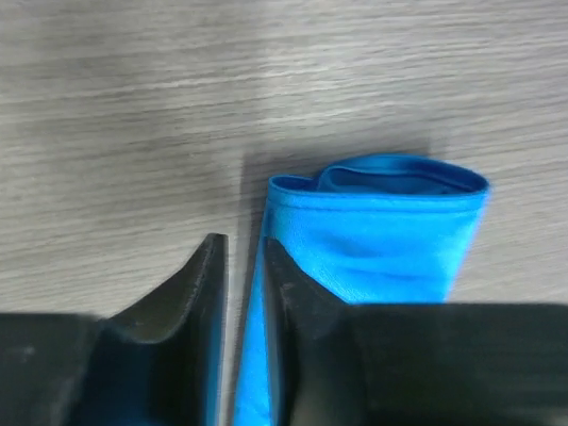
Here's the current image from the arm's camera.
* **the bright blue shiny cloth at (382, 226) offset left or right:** Right 4.9 cm
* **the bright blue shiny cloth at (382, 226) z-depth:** 14.8 cm
